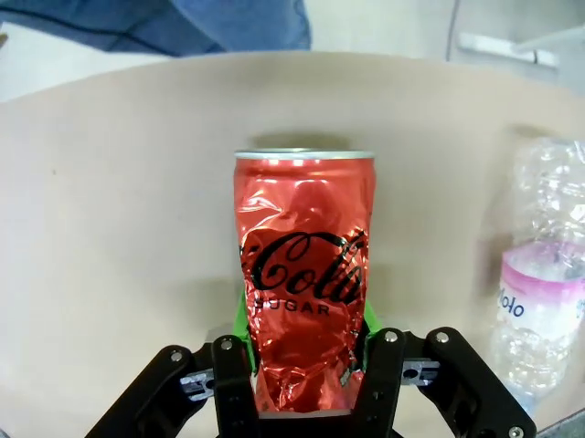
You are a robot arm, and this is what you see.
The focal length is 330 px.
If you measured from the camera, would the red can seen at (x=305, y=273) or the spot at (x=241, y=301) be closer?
The red can seen at (x=305, y=273), it seems.
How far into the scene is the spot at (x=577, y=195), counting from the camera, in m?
I'd say 0.107 m.
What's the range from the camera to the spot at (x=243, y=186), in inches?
It's about 4.0 in away.
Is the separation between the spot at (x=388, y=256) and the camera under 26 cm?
Yes
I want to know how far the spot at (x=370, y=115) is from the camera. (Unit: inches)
5.3 in, roughly.
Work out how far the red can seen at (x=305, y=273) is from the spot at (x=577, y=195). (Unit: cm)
They're about 12.3 cm apart.
